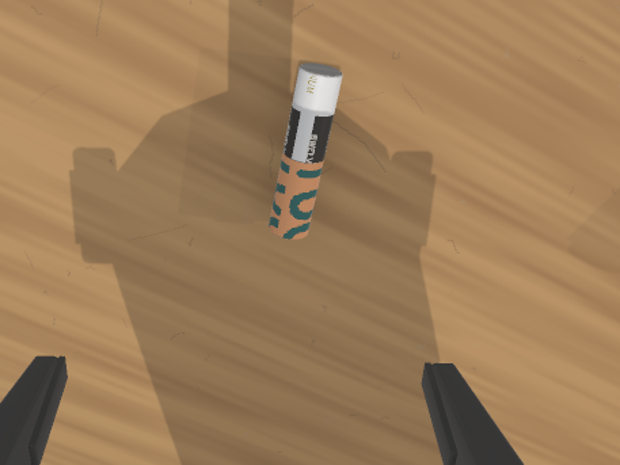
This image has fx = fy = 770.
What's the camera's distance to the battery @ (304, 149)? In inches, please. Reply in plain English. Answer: The battery @ (304, 149) appears at a camera distance of 7 inches.
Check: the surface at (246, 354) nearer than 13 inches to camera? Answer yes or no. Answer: yes
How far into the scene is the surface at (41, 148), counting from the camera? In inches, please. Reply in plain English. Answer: The range from the camera to the surface at (41, 148) is 8 inches.
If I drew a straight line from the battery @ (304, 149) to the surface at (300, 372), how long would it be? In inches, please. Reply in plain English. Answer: Measured point to point, the battery @ (304, 149) and the surface at (300, 372) are 3 inches apart.
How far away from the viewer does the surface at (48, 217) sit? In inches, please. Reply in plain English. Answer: The distance between the lens and the surface at (48, 217) is 8 inches.
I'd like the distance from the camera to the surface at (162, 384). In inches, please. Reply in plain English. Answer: The surface at (162, 384) has a depth from the camera of 9 inches.
